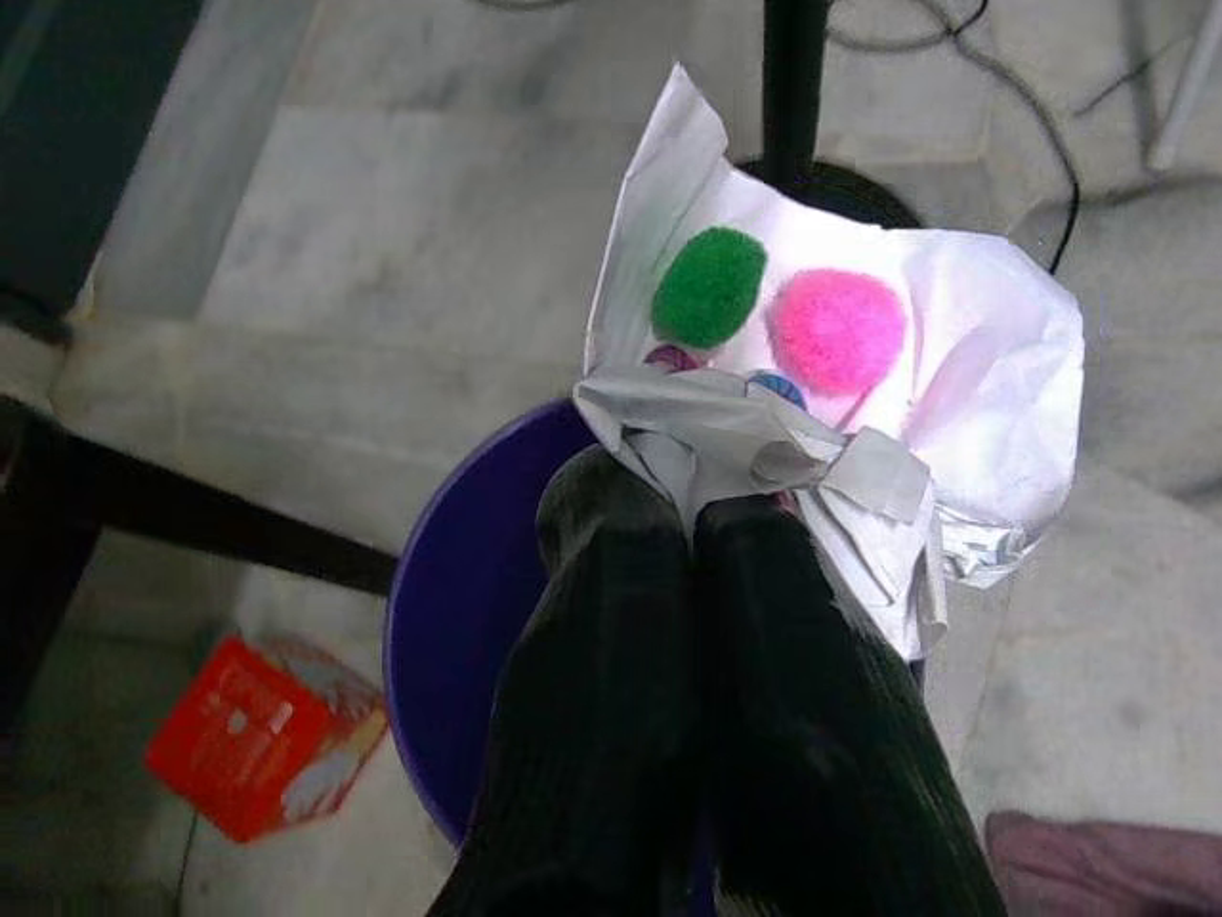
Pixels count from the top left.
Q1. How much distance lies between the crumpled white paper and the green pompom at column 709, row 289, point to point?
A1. 0.041 metres

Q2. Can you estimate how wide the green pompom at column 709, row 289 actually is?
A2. 0.015 metres

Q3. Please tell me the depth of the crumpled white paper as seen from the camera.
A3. 0.124 metres

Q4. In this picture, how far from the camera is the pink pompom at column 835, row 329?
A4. 0.117 metres

